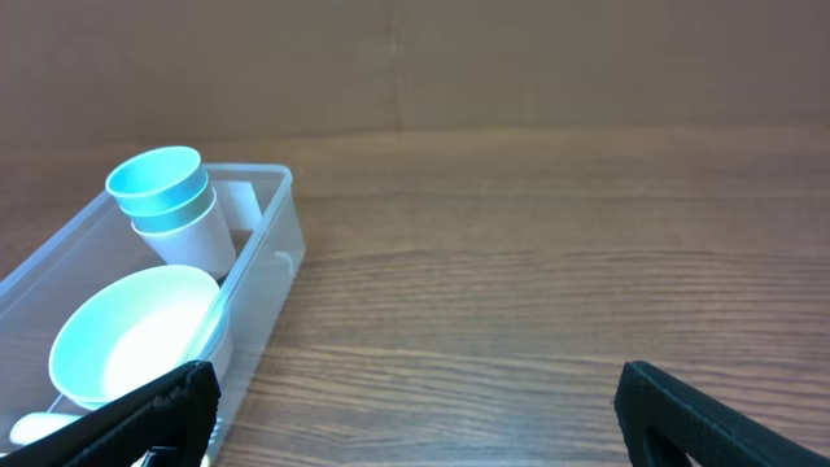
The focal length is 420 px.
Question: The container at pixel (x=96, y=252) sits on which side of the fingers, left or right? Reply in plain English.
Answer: Left, that's it.

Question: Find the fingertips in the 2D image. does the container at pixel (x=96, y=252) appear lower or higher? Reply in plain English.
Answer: In the 2D image, the container at pixel (x=96, y=252) appears higher than the fingertips.

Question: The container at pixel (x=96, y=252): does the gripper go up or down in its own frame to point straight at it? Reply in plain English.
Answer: It's down in the gripper's frame.

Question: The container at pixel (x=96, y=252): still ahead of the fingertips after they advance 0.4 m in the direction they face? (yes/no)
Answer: No.

